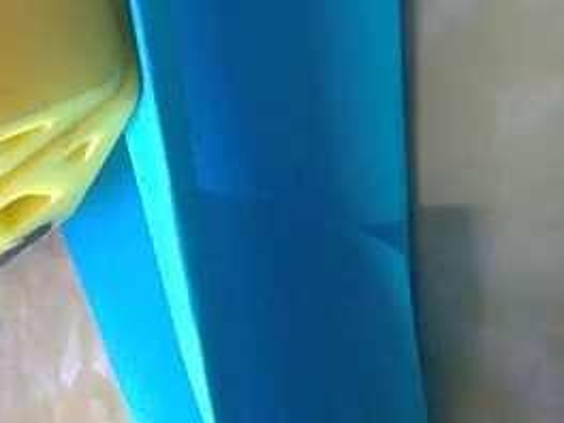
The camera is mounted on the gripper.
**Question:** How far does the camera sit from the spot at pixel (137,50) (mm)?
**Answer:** roughly 91 millimetres

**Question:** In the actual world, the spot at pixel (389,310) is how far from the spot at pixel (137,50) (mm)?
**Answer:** roughly 39 millimetres

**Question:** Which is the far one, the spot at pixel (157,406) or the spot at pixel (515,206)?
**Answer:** the spot at pixel (157,406)

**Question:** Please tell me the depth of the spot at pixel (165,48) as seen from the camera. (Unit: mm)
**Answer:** roughly 85 millimetres

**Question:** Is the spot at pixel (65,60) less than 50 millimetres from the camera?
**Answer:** no

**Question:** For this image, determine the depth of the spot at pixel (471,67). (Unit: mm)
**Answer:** roughly 78 millimetres

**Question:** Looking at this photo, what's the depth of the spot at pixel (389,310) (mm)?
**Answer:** roughly 84 millimetres

